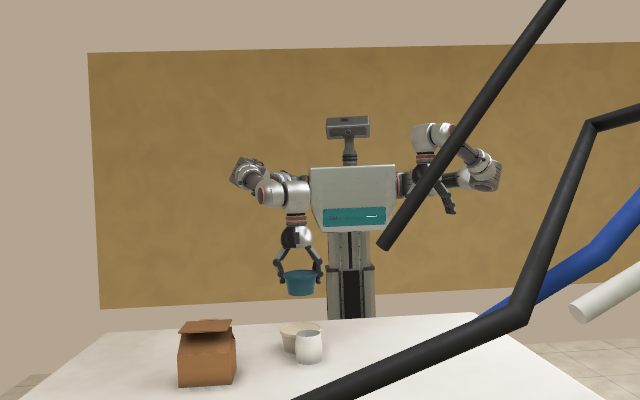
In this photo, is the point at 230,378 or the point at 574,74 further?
the point at 574,74

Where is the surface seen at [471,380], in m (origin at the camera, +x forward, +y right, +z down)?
(1.069, 0.363, 0.432)

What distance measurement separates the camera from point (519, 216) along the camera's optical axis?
5.534m

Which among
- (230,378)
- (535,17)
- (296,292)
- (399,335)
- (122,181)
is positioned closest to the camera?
(535,17)

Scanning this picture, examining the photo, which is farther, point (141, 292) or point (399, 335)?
point (141, 292)

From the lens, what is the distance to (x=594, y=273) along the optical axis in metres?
5.607

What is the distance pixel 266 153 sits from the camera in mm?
5329

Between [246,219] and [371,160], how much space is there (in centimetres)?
166.3

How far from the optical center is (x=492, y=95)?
2.092 ft

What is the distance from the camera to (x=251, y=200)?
532.9 centimetres

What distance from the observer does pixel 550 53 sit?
5.521 metres

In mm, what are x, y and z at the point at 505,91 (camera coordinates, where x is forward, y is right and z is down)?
(5494, 2283, -1335)

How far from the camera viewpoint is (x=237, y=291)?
5338 mm

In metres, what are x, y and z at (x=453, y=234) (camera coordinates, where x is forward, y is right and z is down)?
(5.487, 1.641, 0.424)

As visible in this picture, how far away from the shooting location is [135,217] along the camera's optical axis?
5.249 meters

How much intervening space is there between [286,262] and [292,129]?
1.597 m

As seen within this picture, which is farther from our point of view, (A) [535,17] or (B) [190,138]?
(B) [190,138]

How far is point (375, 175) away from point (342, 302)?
0.611 m

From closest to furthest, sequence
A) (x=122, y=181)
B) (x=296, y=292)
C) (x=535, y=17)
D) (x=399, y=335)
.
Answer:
(x=535, y=17), (x=296, y=292), (x=399, y=335), (x=122, y=181)

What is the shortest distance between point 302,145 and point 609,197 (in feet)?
12.794

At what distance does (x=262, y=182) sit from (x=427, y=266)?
4576mm

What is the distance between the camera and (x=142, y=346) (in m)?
1.406

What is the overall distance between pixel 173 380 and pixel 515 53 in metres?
1.059
